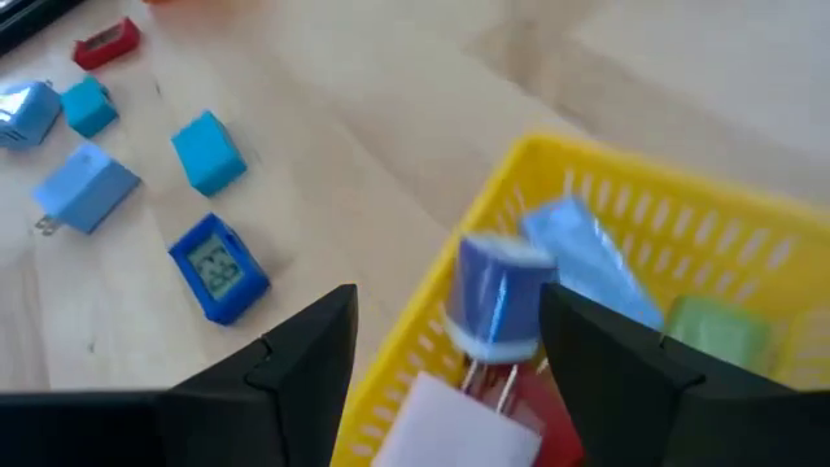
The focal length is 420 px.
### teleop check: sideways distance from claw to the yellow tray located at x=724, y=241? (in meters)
0.097 to the right

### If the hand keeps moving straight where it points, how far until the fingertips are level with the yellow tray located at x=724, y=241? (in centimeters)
3.9

